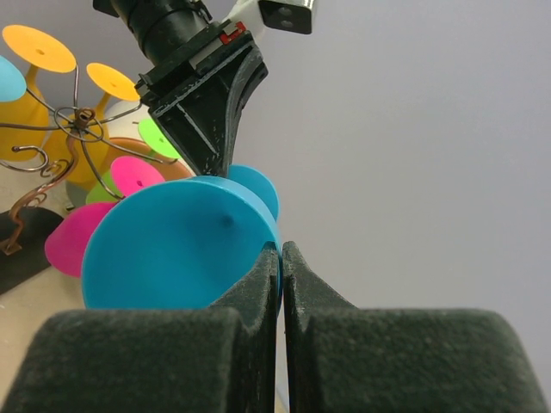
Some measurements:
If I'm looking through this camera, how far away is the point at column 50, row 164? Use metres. about 0.448 metres
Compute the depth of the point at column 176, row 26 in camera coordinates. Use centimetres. about 25.9 centimetres
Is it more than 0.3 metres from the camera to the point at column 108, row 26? yep
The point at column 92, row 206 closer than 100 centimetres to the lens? yep
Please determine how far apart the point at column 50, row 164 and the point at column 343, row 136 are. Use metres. about 0.529 metres
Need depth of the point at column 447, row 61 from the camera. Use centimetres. about 61.4 centimetres
